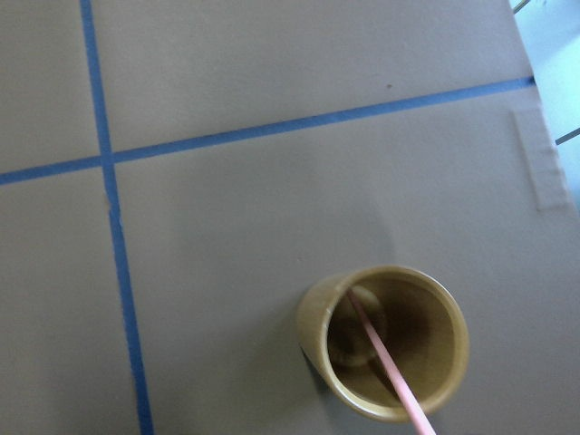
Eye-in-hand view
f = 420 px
Depth estimate for the spot at pixel 239,101, please.

379 mm

how far is it the spot at pixel 239,101 to the spot at pixel 478,395

326 mm

Check whether the distance from the camera to the spot at pixel 257,127 exceeds 600 mm. Return a boolean.

False

